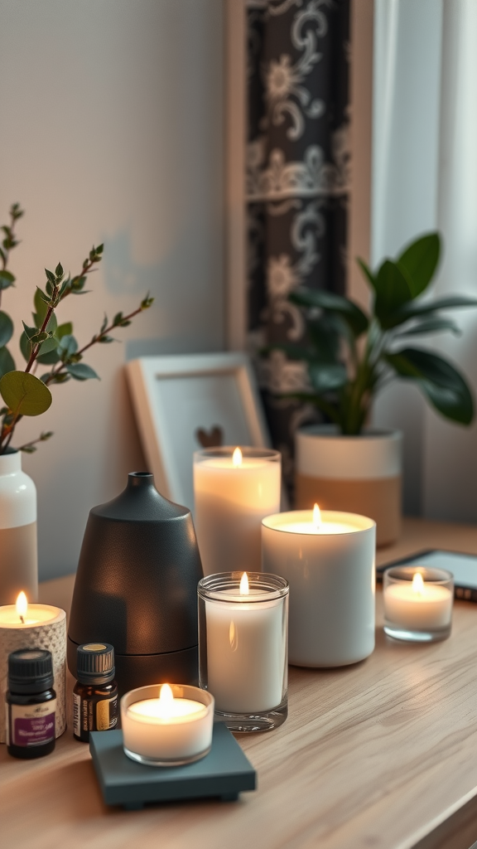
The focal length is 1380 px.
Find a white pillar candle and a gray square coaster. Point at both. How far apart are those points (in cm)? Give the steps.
White pillar candle: pixel (325, 584), depth ~ 97.2 cm
Gray square coaster: pixel (171, 780), depth ~ 79.7 cm
Gap in the image plane ~ 13.7 cm
Depth gap = 97.2 - 79.7 = 17.5 cm
Total distance = sqrt(gap in the image plane**2 + depth gap**2) = sqrt(13.7**2 + 17.5**2) = 22.2 cm
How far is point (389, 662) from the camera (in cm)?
100.6
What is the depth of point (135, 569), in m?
0.906
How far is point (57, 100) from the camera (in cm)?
119.4
